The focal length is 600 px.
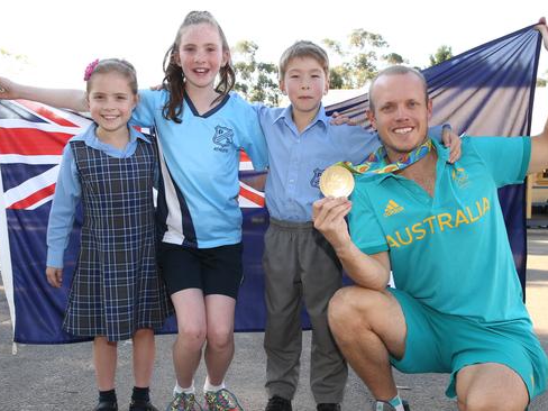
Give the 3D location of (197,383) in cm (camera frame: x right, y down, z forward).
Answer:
(-54, 126, 424)

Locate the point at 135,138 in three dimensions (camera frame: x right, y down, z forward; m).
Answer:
(-0.83, -0.40, 3.62)

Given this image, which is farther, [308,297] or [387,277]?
[308,297]

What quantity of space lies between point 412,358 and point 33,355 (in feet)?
10.5

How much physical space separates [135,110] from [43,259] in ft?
4.56

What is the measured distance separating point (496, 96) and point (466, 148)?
1173 mm

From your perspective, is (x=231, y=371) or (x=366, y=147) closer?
(x=366, y=147)

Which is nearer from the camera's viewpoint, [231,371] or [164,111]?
[164,111]

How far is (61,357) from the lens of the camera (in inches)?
188

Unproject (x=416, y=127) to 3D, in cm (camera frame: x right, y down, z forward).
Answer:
(73, -40, 305)

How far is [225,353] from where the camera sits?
3498mm

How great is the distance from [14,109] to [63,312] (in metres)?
1.50

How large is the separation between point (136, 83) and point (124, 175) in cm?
57

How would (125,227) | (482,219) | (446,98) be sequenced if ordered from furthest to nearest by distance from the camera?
(446,98), (125,227), (482,219)

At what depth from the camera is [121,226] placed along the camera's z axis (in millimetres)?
3507

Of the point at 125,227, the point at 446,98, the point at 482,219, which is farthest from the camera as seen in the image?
the point at 446,98

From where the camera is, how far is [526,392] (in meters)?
2.53

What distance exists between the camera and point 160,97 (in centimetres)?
368

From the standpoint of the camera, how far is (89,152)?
3521 millimetres

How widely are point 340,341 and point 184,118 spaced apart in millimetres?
1572

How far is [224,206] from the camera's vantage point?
356 centimetres

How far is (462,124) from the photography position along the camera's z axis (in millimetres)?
4211

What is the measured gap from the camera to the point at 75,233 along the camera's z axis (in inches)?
173
